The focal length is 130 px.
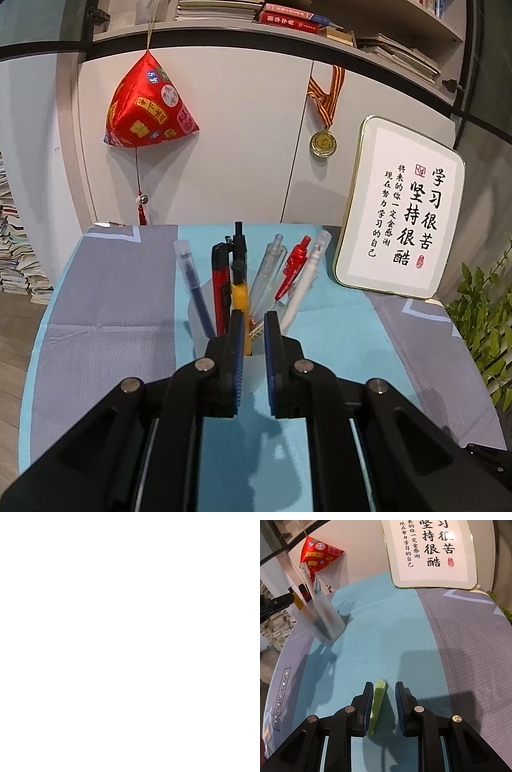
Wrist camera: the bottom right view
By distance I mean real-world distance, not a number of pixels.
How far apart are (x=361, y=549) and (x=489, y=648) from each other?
0.600m

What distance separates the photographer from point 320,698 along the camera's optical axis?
0.549 ft

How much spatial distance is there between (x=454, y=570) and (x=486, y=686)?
0.221 m

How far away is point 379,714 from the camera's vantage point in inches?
5.05

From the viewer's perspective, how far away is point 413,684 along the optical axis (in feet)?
0.462

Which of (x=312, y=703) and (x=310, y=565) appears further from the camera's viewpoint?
(x=310, y=565)

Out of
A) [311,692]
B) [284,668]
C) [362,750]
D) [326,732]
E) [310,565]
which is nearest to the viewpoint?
[326,732]

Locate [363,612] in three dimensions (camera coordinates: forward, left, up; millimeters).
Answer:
(257, 48, 70)

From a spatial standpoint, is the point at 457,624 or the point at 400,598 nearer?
the point at 457,624

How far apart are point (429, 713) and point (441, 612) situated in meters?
0.168

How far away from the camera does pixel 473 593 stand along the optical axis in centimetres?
19.5

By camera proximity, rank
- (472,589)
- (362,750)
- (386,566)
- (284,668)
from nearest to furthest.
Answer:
(362,750)
(472,589)
(284,668)
(386,566)

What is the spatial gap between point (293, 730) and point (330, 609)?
0.774 feet

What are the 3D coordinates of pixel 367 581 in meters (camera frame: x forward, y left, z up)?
(0.361, 0.059, 0.206)

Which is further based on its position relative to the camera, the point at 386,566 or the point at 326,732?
the point at 386,566

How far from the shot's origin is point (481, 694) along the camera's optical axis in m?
0.103

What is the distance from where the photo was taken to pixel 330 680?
0.182m

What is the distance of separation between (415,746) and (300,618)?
0.245 metres

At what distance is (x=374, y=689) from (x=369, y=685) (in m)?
0.034

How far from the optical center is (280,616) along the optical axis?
782mm

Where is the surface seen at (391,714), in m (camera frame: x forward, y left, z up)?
(0.127, -0.007, -0.077)

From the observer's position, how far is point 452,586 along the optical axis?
21.5 cm

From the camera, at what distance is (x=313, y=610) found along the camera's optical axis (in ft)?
0.583
